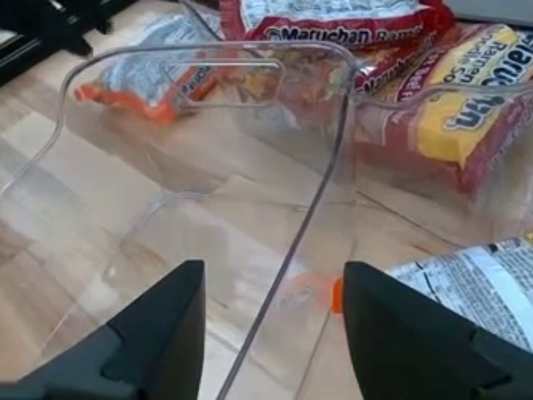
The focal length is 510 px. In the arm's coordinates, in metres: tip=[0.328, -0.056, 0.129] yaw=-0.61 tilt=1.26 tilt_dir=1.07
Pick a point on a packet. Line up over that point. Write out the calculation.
Packet: pixel (530, 285)
Going straight down, the gripper lands: below the image
Error right in the image: about 0.085 m
Error up in the image: about 0.063 m
Image right, in the arm's axes = (cos(yaw), sin(yaw)) = (cos(-0.61), sin(-0.61)) = (0.820, -0.573)
Image up, in the arm's axes = (-sin(yaw), cos(yaw)) = (0.573, 0.820)
Move = error right * image right + error up * image up = 0.085 * (0.820, -0.573) + 0.063 * (0.573, 0.820) = (0.106, 0.003) m
Goal = tip + move = (0.328, -0.056) + (0.106, 0.003) = (0.434, -0.053) m
Length of the move = sqrt(0.106^2 + 0.003^2) = 0.106 m
Already lined up (within 0.02 m)? 0.106 >= 0.02, so no
